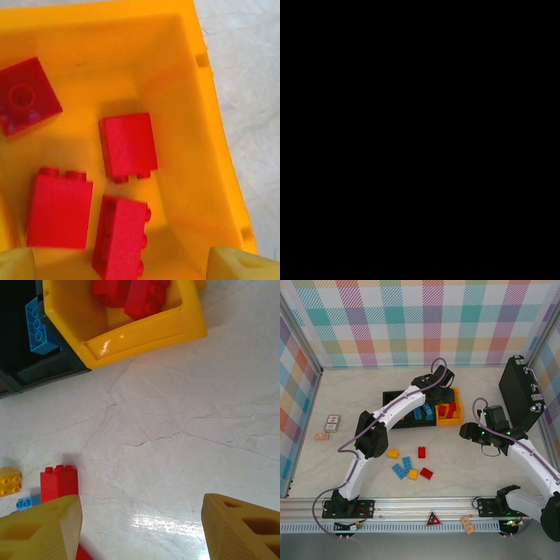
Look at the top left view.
Where along the depth axis is the yellow-orange bin seen at (65, 12), counting from the camera? Answer in a sentence. Answer: In this image, the depth of the yellow-orange bin seen at (65, 12) is roughly 5.5 inches.
Of the spot at (16, 54) and the spot at (121, 255), which sits deeper in the scene? Answer in a sentence. Answer: Comparing how far the spot at (16, 54) and the spot at (121, 255) are from the camera, the farther is the spot at (121, 255).
closest to cam between the spot at (29, 98) and the spot at (57, 86)? Answer in a sentence. Answer: Between the spot at (57, 86) and the spot at (29, 98), the nearer to the camera turns out to be the spot at (29, 98).
I want to know how far the spot at (48, 197) is from the camera. Answer in a sentence. Answer: From where the picture was taken, the spot at (48, 197) is about 6.8 inches away.
